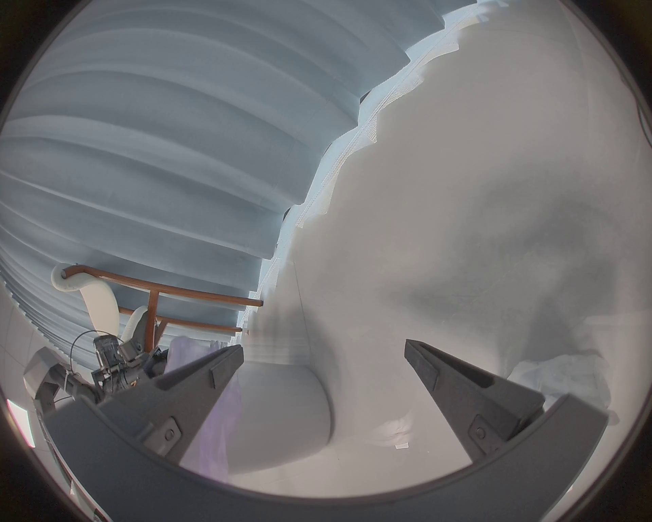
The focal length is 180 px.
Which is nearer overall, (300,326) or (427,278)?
(427,278)

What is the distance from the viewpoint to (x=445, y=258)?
0.575 feet

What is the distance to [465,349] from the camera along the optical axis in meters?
0.131

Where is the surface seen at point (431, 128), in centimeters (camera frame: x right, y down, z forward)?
(17.6, -22.0, 22.2)

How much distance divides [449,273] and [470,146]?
0.573 feet

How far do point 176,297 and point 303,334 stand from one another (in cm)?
57.4

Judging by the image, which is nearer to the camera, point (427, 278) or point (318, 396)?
point (427, 278)

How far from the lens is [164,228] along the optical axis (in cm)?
38.7

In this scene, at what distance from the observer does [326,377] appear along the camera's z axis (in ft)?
0.898

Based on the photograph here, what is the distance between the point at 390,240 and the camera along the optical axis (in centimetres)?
24.7

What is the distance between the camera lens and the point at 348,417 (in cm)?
21.0

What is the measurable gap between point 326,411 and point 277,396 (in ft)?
0.285

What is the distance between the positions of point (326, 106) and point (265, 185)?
23.3cm

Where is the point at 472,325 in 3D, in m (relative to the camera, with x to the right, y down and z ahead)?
(0.142, 0.061, 0.133)

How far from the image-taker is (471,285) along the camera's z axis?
5.68 inches

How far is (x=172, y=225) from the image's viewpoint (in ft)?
1.288

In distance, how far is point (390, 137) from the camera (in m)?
0.302

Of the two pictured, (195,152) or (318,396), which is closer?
(318,396)

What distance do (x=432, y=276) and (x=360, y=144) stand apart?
0.368 metres

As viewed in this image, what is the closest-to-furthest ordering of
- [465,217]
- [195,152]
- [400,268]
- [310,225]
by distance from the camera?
[465,217]
[400,268]
[195,152]
[310,225]

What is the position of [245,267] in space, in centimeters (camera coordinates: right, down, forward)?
(-30.7, 2.2, 63.4)

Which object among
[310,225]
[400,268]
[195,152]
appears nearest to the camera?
[400,268]
